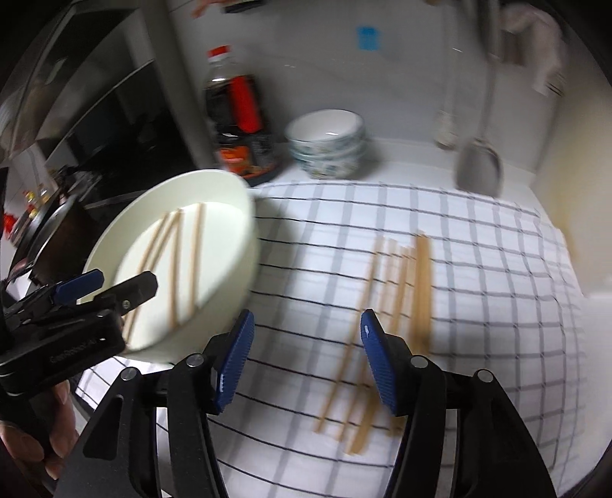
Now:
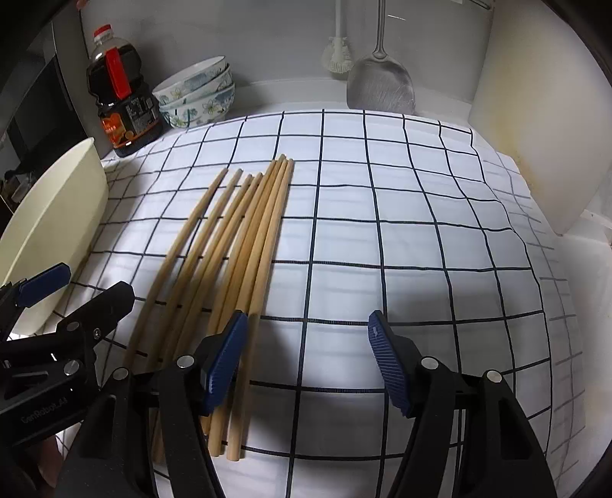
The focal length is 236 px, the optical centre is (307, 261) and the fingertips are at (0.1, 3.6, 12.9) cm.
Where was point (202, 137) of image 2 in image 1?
[344, 195]
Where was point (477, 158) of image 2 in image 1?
[538, 236]
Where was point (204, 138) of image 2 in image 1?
[346, 197]
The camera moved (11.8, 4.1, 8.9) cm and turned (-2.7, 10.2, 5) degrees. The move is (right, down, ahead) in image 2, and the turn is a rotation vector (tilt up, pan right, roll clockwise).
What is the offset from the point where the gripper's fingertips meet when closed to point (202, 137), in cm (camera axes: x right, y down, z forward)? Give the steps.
Same point in image 1: (344, 195)
Lens distortion: too large to triangulate
Estimated depth ≈ 24.2 cm
Right of the camera ≈ -12.9 cm
Down from the camera ≈ -15.4 cm
From the fingertips = (right, down, depth) - fingertips = (-12.9, -15.4, 24.2) - (0.1, 3.6, 12.9) = (-13.0, -19.0, 11.3) cm
Between the fingers? no
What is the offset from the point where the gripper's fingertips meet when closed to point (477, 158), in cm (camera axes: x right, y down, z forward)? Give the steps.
Same point in image 1: (538, 236)
Lens distortion: too large to triangulate
Estimated depth ≈ 20.7 cm
Right of the camera ≈ 20.3 cm
Down from the camera ≈ -12.3 cm
From the fingertips = (right, down, depth) - fingertips = (20.3, -12.3, 20.7) - (0.1, 3.6, 12.9) = (20.2, -15.9, 7.8) cm
Between the fingers? no
